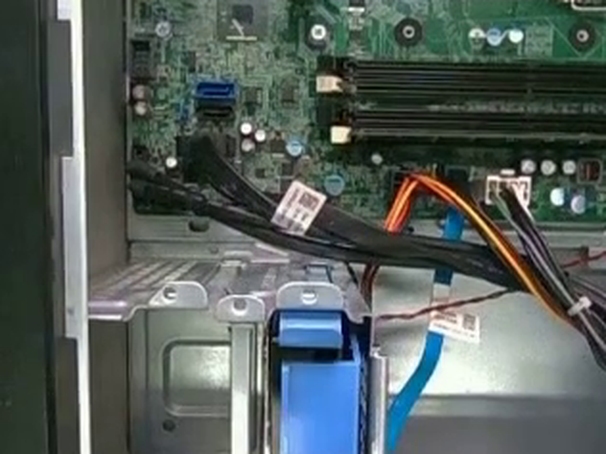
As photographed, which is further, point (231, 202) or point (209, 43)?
point (209, 43)

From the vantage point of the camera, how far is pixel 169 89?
1.098ft

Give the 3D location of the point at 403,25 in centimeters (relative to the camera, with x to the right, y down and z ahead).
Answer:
(4.3, -8.6, 33.4)

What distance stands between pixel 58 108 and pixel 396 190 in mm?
174

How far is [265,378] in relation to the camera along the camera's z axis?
20.7 centimetres

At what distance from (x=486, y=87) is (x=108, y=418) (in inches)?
8.31

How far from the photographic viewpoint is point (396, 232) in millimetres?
278

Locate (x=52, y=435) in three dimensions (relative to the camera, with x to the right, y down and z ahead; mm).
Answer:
(-62, 52, 185)

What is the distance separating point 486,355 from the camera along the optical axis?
1.191 ft

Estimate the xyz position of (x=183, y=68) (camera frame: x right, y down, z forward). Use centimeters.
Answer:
(-5.2, -6.9, 33.5)

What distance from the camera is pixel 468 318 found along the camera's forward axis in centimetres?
30.1

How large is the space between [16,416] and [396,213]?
164 mm

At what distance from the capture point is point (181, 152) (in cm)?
30.4

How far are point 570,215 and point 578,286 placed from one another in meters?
0.054

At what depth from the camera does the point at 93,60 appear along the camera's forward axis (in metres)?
0.277

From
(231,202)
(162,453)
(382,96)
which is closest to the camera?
(231,202)

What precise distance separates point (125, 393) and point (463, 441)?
16.4cm

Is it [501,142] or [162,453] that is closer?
[501,142]

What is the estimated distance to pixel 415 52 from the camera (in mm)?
336

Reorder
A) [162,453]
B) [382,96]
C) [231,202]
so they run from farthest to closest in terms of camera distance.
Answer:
[162,453] > [382,96] > [231,202]

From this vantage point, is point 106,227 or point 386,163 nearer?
point 106,227

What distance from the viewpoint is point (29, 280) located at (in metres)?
0.182

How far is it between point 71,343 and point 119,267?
128 mm
